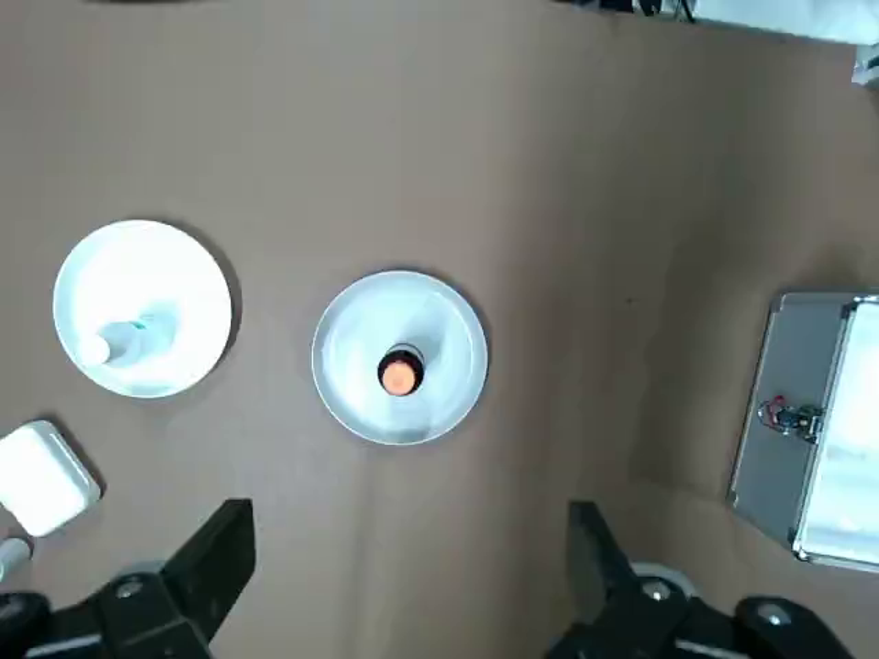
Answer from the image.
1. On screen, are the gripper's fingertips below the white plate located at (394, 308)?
Yes
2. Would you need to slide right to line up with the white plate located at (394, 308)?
No
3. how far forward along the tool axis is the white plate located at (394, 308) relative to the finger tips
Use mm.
416 millimeters
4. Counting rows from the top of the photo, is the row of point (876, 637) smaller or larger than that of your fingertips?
Larger
